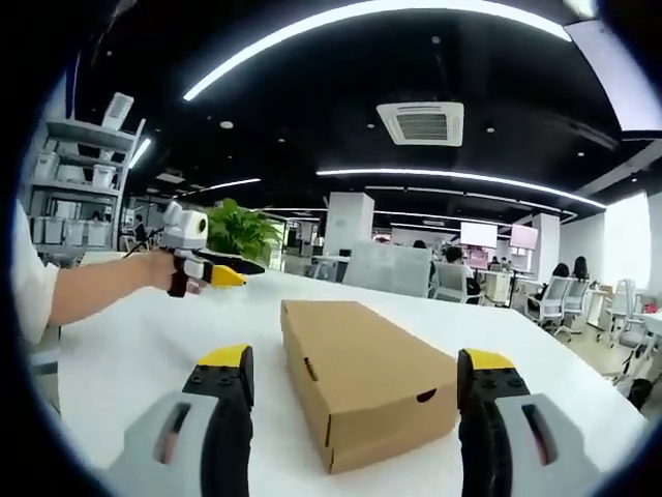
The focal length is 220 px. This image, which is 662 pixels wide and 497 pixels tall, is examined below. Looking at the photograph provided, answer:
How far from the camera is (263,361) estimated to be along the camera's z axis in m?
0.310

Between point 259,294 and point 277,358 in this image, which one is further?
point 259,294

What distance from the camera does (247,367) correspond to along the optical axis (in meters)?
0.090

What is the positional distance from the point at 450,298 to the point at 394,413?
2.482 meters

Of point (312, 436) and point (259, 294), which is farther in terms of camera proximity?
point (259, 294)

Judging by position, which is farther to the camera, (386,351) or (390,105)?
(390,105)

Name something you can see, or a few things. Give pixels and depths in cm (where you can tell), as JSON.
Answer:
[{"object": "potted plant", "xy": [243, 234], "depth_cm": 71.9}, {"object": "table", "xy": [134, 352]}]

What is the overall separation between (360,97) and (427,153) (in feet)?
5.123

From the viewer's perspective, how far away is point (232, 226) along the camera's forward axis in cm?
69.4

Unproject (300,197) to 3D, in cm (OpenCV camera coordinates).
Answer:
(-120.3, -138.6, 531.0)

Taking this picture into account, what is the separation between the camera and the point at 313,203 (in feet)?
17.249

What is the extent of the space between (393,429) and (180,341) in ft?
1.247

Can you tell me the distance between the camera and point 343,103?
221.5 cm

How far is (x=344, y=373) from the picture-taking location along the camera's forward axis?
0.550 ft

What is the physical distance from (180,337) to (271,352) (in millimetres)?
189

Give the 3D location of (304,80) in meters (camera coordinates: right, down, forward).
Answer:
(-0.483, -1.906, 1.825)

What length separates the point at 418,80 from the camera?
1639 mm

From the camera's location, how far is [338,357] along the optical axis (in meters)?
0.195
